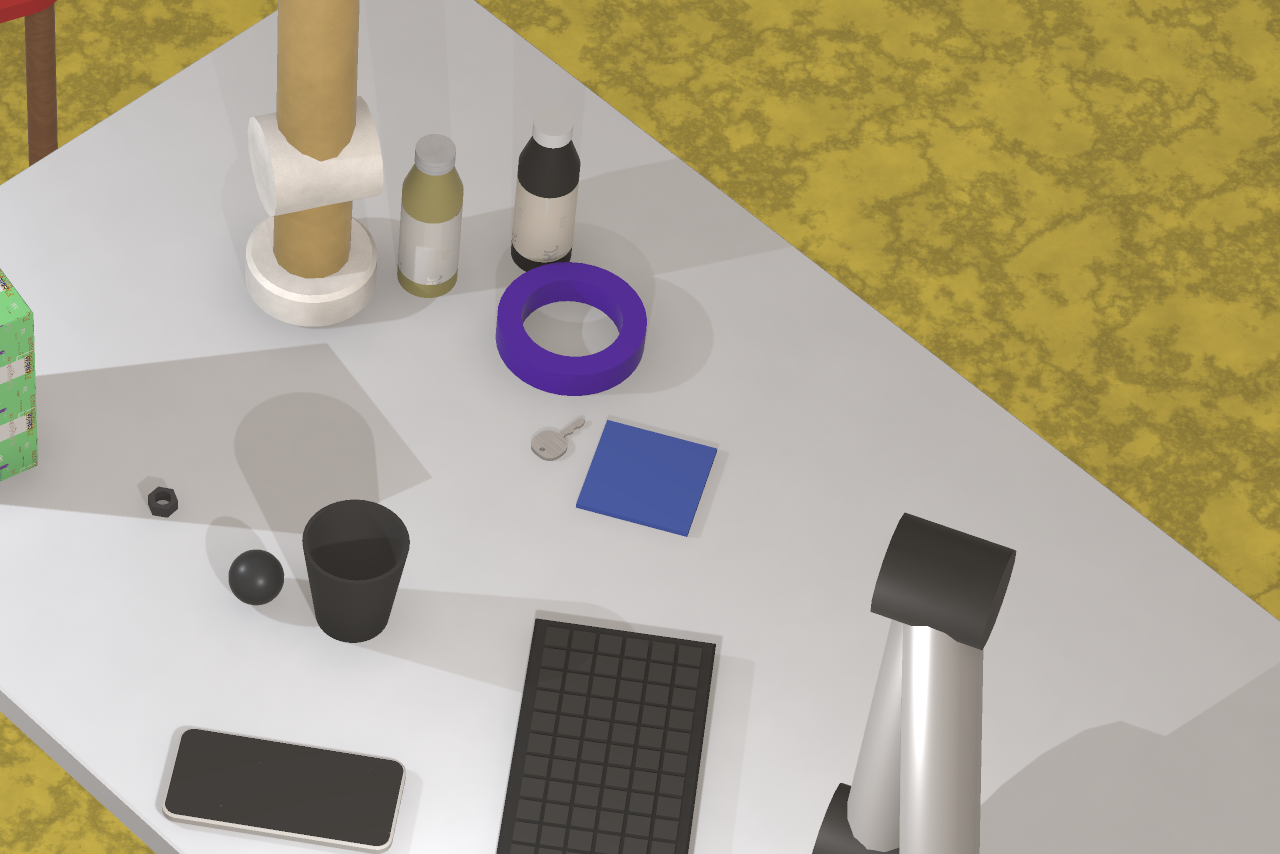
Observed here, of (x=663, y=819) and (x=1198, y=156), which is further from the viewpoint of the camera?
(x=1198, y=156)

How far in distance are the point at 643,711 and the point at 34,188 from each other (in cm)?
66.9

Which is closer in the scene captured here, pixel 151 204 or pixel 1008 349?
pixel 151 204

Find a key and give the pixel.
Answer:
(553, 442)

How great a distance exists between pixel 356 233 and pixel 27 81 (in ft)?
3.169

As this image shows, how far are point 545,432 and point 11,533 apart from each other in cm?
40.0

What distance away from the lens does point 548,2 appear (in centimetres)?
500.4

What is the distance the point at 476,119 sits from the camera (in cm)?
367.6

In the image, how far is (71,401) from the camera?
3.460 meters

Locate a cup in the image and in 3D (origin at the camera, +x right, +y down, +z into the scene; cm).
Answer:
[354,567], at (-20.4, 10.0, 335.5)

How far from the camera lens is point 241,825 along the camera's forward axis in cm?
322.0

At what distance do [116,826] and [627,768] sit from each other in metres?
1.123

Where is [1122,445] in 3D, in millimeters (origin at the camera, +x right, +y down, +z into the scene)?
(479, 18, 4670)

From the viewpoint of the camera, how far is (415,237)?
3.504 meters

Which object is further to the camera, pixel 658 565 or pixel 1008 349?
pixel 1008 349

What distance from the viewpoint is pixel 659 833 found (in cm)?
323.3

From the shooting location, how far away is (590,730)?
328.4 cm

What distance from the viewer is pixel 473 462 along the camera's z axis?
135.94 inches

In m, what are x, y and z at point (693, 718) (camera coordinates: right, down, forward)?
(0.038, 0.205, 3.302)
